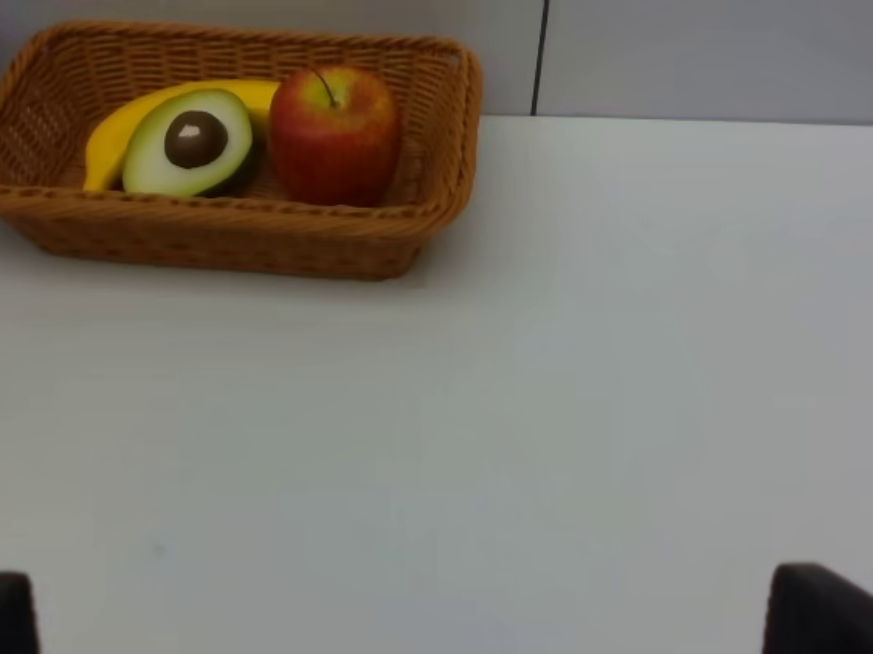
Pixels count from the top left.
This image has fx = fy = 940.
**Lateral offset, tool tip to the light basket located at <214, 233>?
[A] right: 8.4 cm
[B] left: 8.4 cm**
B

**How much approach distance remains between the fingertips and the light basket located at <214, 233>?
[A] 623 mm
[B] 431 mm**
B

